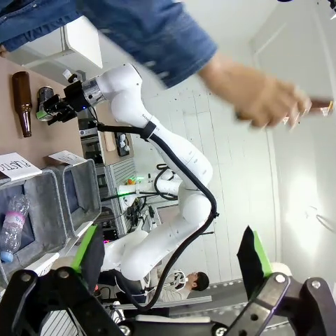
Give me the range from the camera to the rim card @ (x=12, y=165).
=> 51 centimeters
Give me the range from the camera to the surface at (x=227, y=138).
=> 314 centimeters
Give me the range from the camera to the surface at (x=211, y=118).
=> 314 centimeters
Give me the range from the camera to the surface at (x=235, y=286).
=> 332 centimeters
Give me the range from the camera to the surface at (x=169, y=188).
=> 205 centimeters
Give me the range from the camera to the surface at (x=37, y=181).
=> 64 centimeters
